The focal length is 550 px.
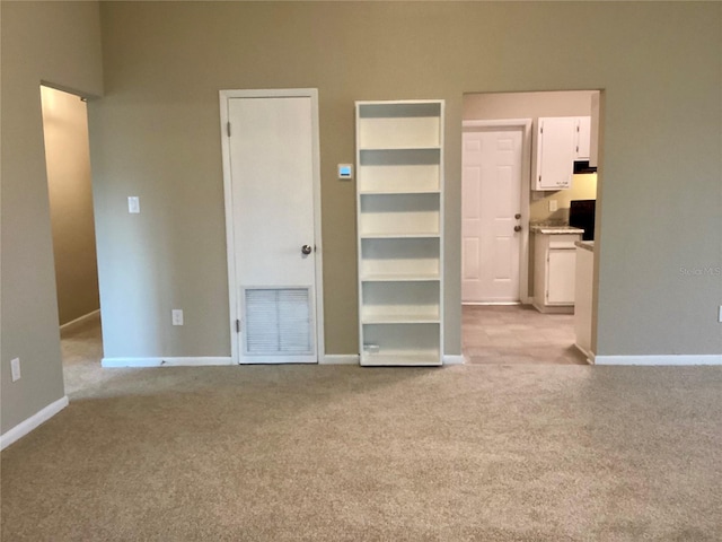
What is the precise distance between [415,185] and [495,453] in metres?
2.08

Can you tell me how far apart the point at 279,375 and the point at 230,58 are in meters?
2.33

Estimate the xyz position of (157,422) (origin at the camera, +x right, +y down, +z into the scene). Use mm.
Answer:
(-1185, 883, 3182)

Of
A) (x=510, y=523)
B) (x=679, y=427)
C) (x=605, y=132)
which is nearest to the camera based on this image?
(x=510, y=523)

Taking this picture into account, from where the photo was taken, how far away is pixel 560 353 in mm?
4473

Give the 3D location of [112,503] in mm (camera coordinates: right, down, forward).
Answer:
(-1068, 996, 2348)

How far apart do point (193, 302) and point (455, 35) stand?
2.76 meters

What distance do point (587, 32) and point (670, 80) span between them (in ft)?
2.24

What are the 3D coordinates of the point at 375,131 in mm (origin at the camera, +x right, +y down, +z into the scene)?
(104, -1032, 4047)

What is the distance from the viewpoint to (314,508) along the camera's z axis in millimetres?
2283

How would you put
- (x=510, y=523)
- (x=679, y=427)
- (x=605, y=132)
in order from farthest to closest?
(x=605, y=132)
(x=679, y=427)
(x=510, y=523)

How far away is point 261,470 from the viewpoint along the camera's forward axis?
2.60 meters

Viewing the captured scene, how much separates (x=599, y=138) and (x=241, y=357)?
123 inches

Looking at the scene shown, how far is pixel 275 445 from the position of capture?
2.86m

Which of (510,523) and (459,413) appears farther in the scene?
(459,413)

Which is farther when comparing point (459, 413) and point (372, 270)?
point (372, 270)

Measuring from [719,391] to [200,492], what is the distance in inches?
127

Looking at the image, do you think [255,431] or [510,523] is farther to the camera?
[255,431]

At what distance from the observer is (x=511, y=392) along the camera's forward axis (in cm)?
357

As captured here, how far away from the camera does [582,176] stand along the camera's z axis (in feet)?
20.7

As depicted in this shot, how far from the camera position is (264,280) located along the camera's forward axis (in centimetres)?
417

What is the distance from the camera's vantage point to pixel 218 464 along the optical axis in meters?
2.66

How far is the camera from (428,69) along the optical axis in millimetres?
3932
